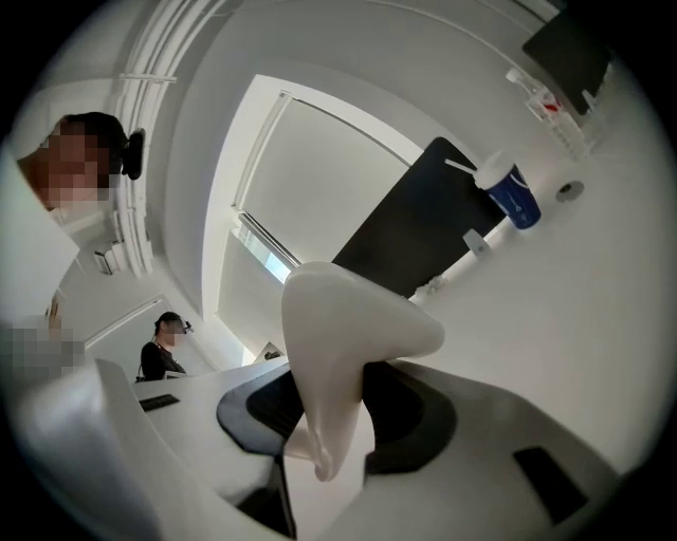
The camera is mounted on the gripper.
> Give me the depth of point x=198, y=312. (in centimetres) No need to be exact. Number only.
141
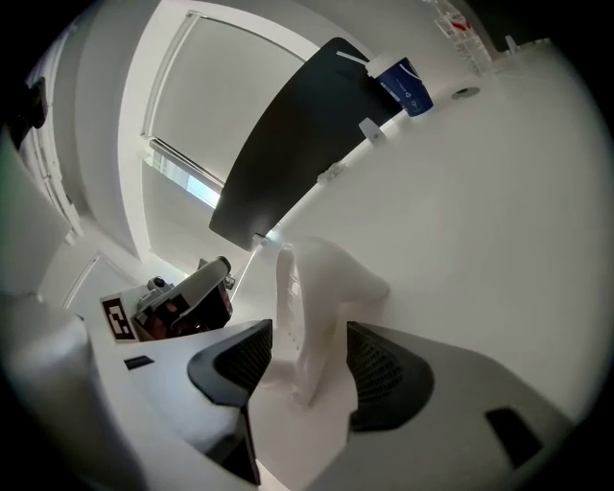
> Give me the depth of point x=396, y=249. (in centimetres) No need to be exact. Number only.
14
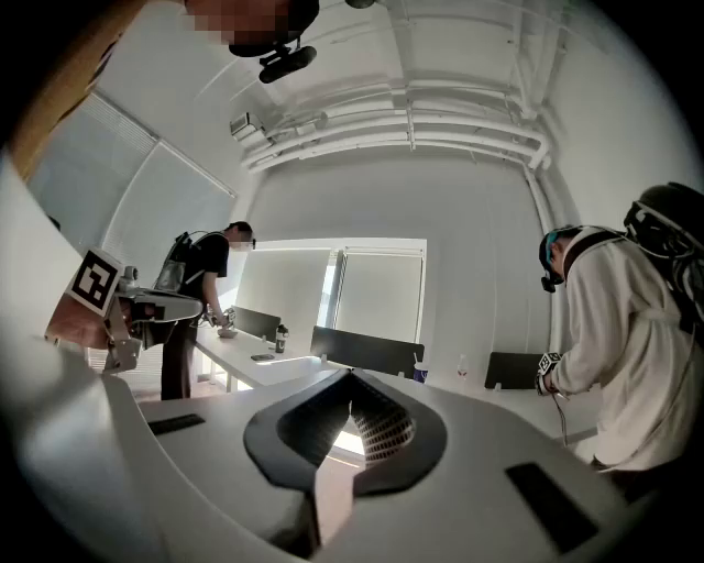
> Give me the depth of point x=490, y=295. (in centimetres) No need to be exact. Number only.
99
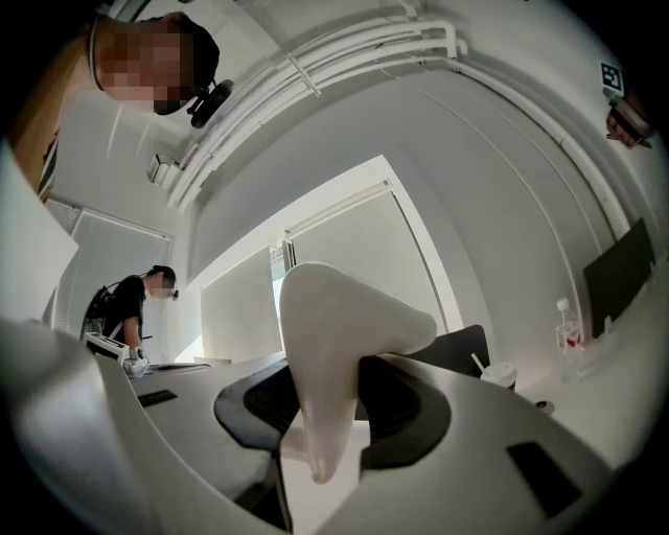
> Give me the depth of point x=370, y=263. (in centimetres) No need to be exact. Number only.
76
